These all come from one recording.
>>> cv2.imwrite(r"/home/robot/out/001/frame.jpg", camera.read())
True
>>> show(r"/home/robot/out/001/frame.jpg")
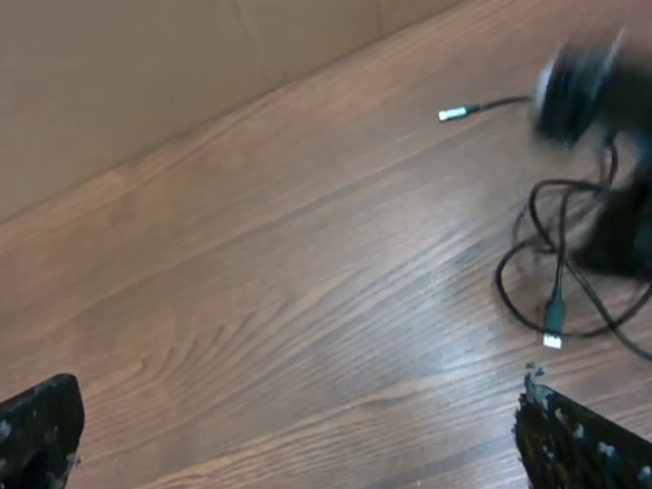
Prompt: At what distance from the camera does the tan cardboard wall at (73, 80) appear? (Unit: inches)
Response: 17.4

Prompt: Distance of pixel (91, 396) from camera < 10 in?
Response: no

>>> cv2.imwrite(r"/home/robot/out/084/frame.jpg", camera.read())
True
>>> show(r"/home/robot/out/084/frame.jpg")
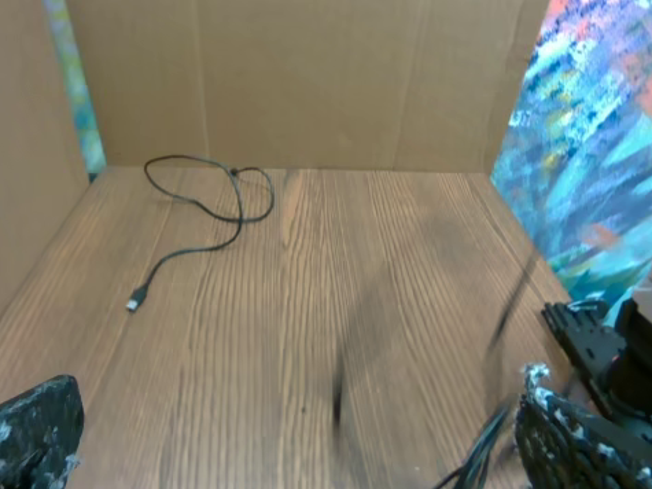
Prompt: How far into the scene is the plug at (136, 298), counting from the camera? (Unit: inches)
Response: 24.3

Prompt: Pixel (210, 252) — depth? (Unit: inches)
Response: 28.0

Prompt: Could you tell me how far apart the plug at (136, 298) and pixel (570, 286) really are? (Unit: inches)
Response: 43.8

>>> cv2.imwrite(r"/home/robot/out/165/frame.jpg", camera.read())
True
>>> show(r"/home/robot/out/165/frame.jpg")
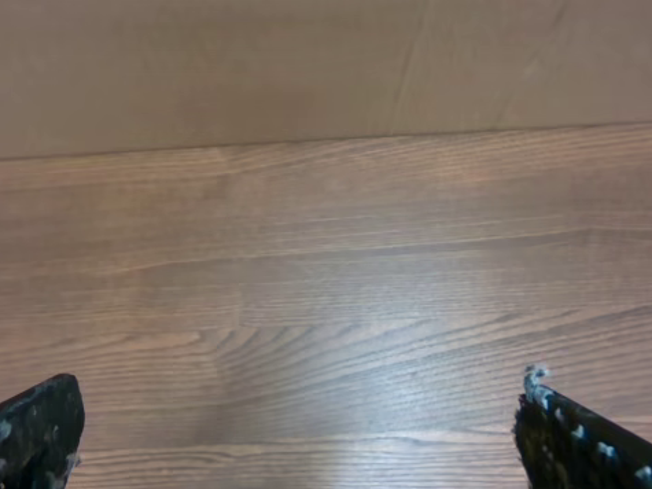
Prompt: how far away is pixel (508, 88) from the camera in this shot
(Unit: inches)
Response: 22.0

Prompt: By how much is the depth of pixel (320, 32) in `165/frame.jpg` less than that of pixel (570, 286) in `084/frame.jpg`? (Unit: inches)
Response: 30.6

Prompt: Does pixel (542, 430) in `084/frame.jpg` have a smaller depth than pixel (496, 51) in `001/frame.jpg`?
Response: yes

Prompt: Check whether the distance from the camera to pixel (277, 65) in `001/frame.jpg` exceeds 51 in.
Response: no

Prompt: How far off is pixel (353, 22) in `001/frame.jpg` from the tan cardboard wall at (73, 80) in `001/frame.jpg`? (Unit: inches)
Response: 12.2

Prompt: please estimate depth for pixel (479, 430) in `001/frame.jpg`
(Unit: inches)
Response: 15.9

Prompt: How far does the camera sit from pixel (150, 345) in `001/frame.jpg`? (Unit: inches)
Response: 19.3

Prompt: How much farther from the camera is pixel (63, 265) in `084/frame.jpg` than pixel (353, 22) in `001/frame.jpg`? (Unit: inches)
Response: 6.0

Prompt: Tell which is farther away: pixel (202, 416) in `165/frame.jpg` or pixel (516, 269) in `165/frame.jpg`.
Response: pixel (516, 269) in `165/frame.jpg`

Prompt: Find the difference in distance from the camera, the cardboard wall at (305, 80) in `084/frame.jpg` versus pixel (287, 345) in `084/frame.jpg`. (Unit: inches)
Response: 10.0

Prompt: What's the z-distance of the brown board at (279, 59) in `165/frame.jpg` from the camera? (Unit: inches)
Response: 19.0

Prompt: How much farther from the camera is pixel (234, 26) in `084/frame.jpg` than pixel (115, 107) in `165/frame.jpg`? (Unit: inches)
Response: 9.2

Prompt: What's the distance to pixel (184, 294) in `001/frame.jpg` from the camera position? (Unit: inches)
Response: 19.7

